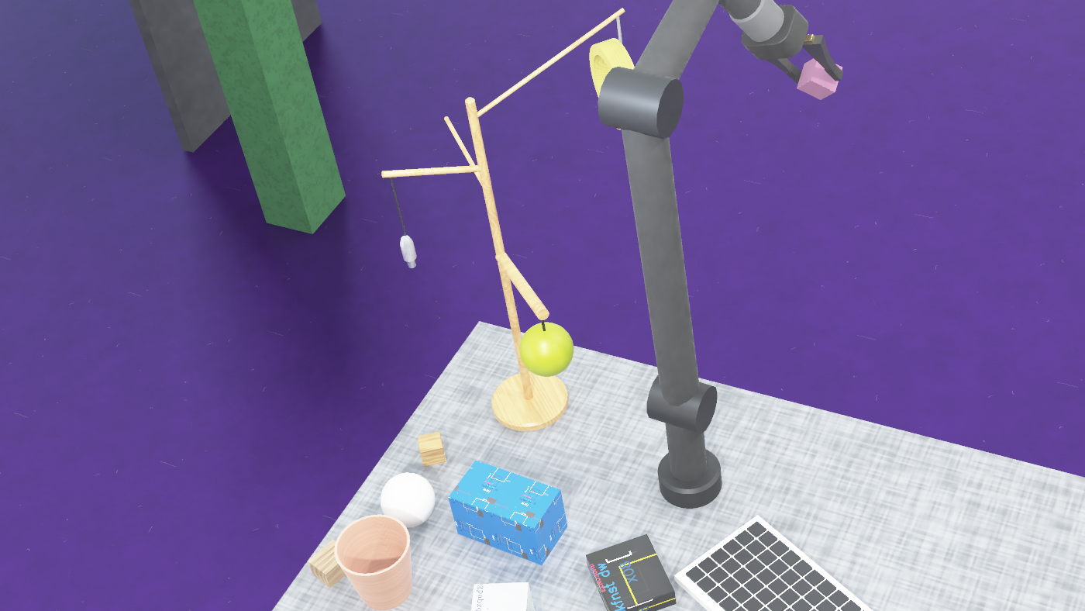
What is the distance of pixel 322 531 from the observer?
2.883m

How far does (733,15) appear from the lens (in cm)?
179.9

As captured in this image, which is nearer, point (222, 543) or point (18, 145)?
point (222, 543)

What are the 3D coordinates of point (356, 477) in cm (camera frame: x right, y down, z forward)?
(-35.7, 32.9, 297.1)

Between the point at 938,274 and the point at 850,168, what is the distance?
391 mm

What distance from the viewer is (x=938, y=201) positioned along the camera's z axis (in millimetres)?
3330

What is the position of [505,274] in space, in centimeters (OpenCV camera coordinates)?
(-4.4, -3.8, 186.5)

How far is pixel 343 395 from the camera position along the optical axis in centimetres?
313.7

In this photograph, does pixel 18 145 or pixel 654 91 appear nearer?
pixel 654 91

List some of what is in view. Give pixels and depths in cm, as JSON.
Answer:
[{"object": "cube", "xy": [432, 449], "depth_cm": 195.2}, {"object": "ball", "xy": [408, 498], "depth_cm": 185.7}]

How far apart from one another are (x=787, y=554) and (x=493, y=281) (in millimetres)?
1640

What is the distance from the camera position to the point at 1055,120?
3.477 metres

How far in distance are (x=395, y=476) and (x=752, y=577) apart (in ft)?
1.464

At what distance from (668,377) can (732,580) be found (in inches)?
9.64

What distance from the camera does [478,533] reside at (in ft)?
6.094

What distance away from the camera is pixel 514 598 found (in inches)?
67.19

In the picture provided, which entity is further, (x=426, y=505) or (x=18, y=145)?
(x=18, y=145)

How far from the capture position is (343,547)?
180.1cm
